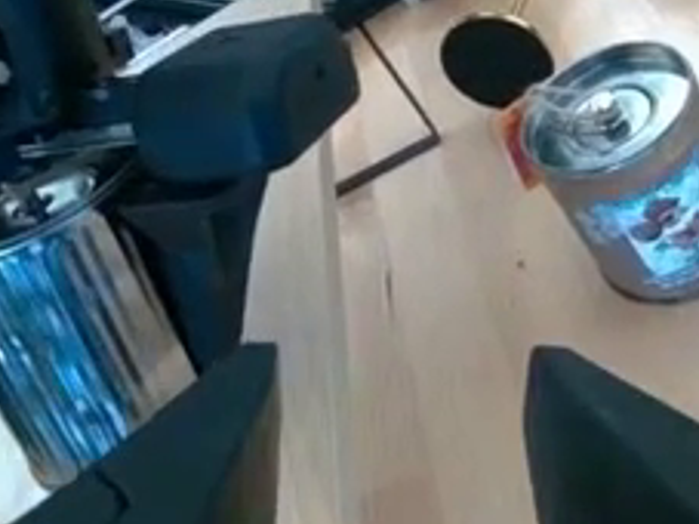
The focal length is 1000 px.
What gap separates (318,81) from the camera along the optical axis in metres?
0.251

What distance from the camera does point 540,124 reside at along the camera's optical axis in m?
0.429

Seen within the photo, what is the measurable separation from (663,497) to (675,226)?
14.24 inches

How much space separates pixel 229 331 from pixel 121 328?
0.033 meters

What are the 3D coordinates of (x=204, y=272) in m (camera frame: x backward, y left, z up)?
(-0.277, 0.040, -0.003)

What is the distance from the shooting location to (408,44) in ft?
2.329

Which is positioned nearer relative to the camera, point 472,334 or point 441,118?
point 472,334

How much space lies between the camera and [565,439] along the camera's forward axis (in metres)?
0.093

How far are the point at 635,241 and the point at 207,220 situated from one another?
0.225 meters

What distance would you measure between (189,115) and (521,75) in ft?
1.215

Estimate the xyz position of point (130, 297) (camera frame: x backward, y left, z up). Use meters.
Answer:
(-0.273, 0.060, -0.009)

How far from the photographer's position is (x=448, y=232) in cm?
55.9

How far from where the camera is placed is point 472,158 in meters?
0.589

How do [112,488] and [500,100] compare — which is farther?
[500,100]

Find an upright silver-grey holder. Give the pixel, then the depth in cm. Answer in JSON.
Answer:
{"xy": [41, 337], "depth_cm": 26.6}

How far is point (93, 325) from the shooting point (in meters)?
0.269

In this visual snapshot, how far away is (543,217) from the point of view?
1.728ft

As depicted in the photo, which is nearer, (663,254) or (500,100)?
(663,254)
